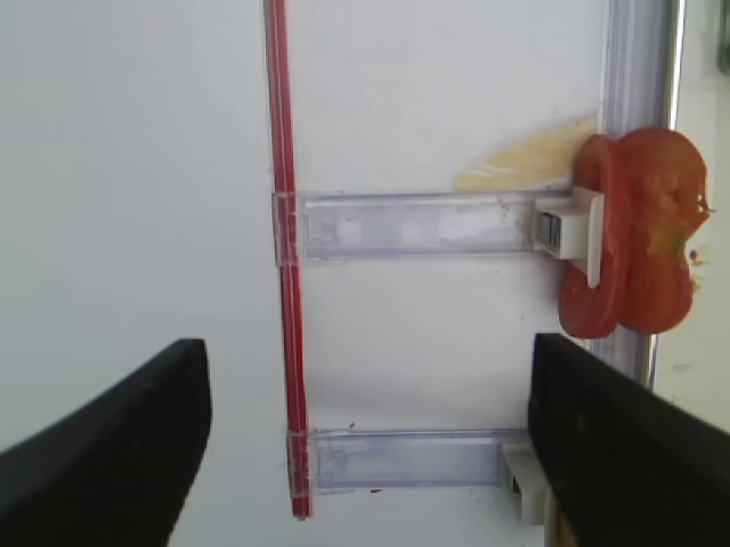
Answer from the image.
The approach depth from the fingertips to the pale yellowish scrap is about 0.177 m.
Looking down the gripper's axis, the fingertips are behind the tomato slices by 0.129 m.
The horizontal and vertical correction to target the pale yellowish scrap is 0.079 m right and 0.001 m up.
